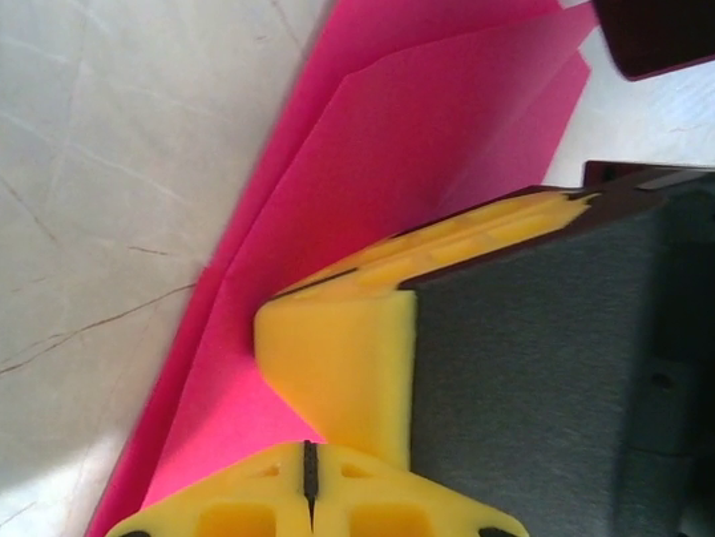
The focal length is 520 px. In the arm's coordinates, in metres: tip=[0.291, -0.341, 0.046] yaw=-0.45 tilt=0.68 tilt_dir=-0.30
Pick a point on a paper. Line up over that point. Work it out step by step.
Paper: pixel (443, 80)
Spot straight below the gripper: (234, 406)
Error right in the picture ≈ 0.057 m
Error up in the picture ≈ 0.065 m
Picture right, in the arm's axes = (cos(yaw), sin(yaw)) = (cos(-0.45), sin(-0.45)) = (0.900, -0.435)
Picture up, in the arm's axes = (-sin(yaw), cos(yaw)) = (0.435, 0.900)
Move = error right × picture right + error up × picture up = 0.057 × (0.900, -0.435) + 0.065 × (0.435, 0.900) = (0.080, 0.034) m
Goal = tip + move = (0.291, -0.341) + (0.080, 0.034) = (0.371, -0.307) m
Distance to move = √(0.080² + 0.034²) = 0.087 m
Lined up before moving (within 0.02 m)? 0.087 ≥ 0.02, so no
